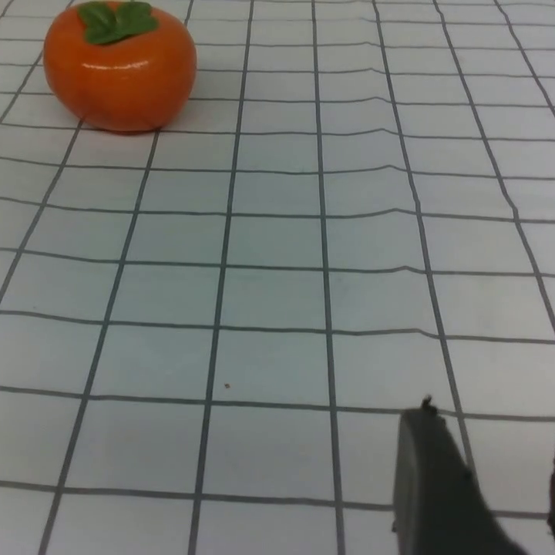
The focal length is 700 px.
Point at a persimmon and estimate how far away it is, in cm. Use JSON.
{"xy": [118, 43], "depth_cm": 37.6}
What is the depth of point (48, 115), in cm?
43.1
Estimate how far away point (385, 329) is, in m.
0.297
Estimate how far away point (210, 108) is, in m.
0.434
